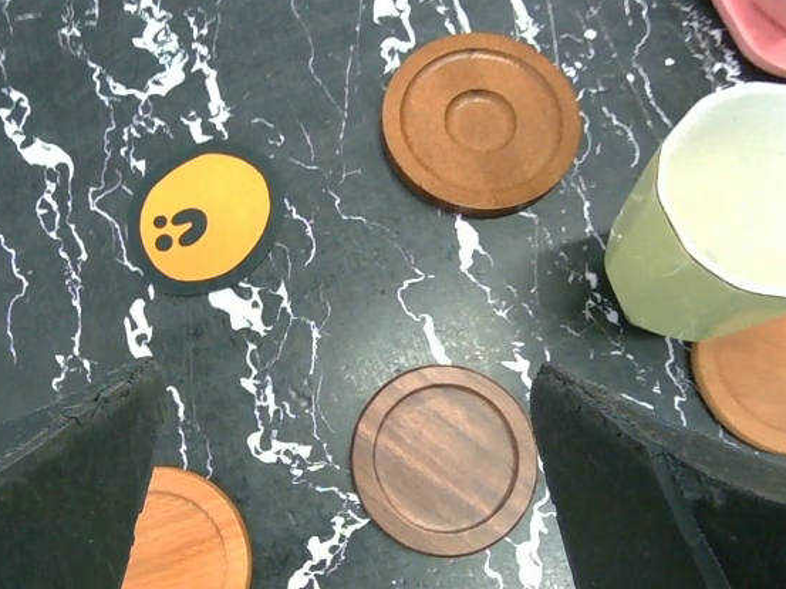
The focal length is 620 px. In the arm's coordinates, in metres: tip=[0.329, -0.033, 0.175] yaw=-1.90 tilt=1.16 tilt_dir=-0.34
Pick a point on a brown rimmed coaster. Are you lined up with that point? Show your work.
Brown rimmed coaster: at (444, 453)
Spot straight below the gripper: (344, 426)
Error right in the picture ≈ 0.048 m
Error up in the picture ≈ -0.013 m
Picture right, in the arm's axes = (cos(yaw), sin(yaw)) = (cos(-1.90), sin(-1.90)) = (-0.323, -0.946)
Picture up, in the arm's axes = (-sin(yaw), cos(yaw)) = (0.946, -0.323)
Move = error right * picture right + error up * picture up = 0.048 * (-0.323, -0.946) + (-0.013) * (0.946, -0.323) = (-0.028, -0.041) m
Goal = tip + move = (0.329, -0.033) + (-0.028, -0.041) = (0.301, -0.074) m
Distance to move = sqrt((-0.028)^2 + (-0.041)^2) = 0.050 m
Lined up (within 0.02 m)? 0.050 >= 0.02, so no
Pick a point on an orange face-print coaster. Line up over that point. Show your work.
Orange face-print coaster: at (205, 201)
Spot straight below the gripper: (344, 426)
Error right in the picture ≈ -0.076 m
Error up in the picture ≈ 0.119 m
Picture right, in the arm's axes = (cos(yaw), sin(yaw)) = (cos(-1.90), sin(-1.90)) = (-0.323, -0.946)
Picture up, in the arm's axes = (-sin(yaw), cos(yaw)) = (0.946, -0.323)
Move = error right * picture right + error up * picture up = -0.076 * (-0.323, -0.946) + 0.119 * (0.946, -0.323) = (0.137, 0.033) m
Goal = tip + move = (0.329, -0.033) + (0.137, 0.033) = (0.466, 0.000) m
Distance to move = sqrt(0.137^2 + 0.033^2) = 0.141 m
Lined up already (within 0.02 m)? 0.141 >= 0.02, so no
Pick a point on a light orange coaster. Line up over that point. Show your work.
Light orange coaster: at (782, 374)
Spot straight below the gripper: (344, 426)
Error right in the picture ≈ 0.220 m
Error up in the picture ≈ 0.024 m
Picture right, in the arm's axes = (cos(yaw), sin(yaw)) = (cos(-1.90), sin(-1.90)) = (-0.323, -0.946)
Picture up, in the arm's axes = (-sin(yaw), cos(yaw)) = (0.946, -0.323)
Move = error right * picture right + error up * picture up = 0.220 * (-0.323, -0.946) + 0.024 * (0.946, -0.323) = (-0.048, -0.216) m
Goal = tip + move = (0.329, -0.033) + (-0.048, -0.216) = (0.281, -0.249) m
Distance to move = sqrt((-0.048)^2 + (-0.216)^2) = 0.221 m
Lined up already (within 0.02 m)? 0.221 >= 0.02, so no
